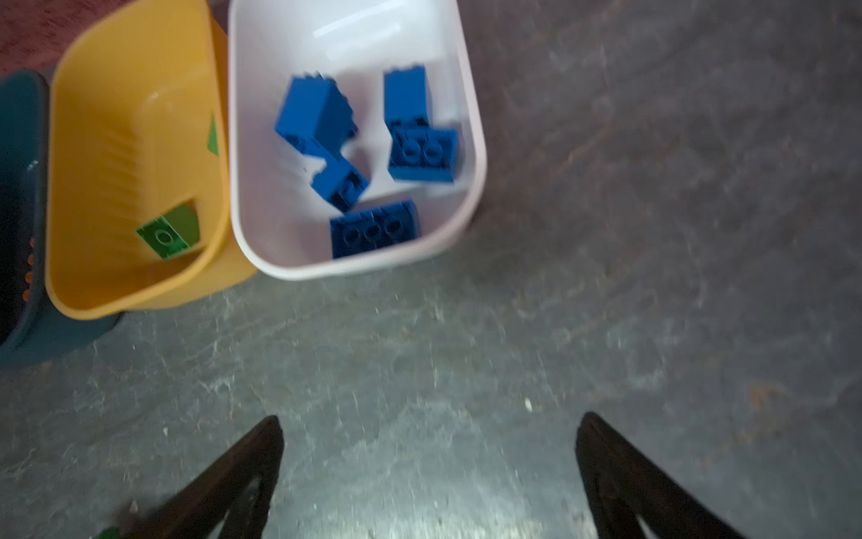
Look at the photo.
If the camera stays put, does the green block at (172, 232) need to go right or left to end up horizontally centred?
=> right
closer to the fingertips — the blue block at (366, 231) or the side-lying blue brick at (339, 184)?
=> blue block
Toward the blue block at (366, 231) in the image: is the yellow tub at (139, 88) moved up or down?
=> down
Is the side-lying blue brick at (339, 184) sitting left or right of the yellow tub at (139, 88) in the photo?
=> right
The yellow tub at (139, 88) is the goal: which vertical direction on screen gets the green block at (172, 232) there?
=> up
